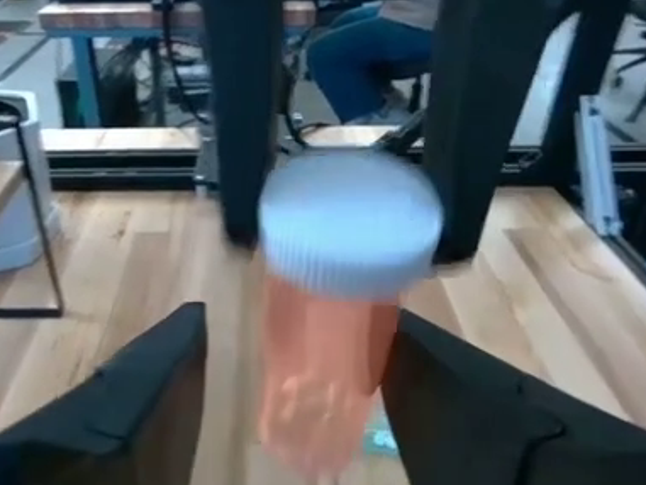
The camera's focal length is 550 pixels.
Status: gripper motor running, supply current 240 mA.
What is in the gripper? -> The gripper is holding an orange-pink bottle with a white ribbed cap.
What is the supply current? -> The supply current is 240 mA.
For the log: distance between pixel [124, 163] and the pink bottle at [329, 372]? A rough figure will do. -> 62 centimeters
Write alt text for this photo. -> A white-capped, orange-pink bottle between dark gripper fingers above a wooden tabletop, with a seated person in the background.
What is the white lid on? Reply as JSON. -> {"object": "white lid", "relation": "on", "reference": "orange-pink bottle"}
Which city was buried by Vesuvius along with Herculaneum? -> Pompeii was buried along with Herculaneum when Vesuvius erupted in AD 79.
